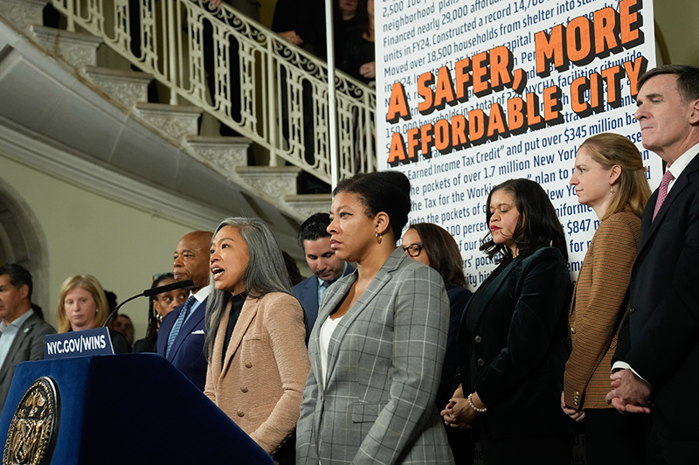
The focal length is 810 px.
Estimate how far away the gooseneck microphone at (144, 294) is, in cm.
236.5
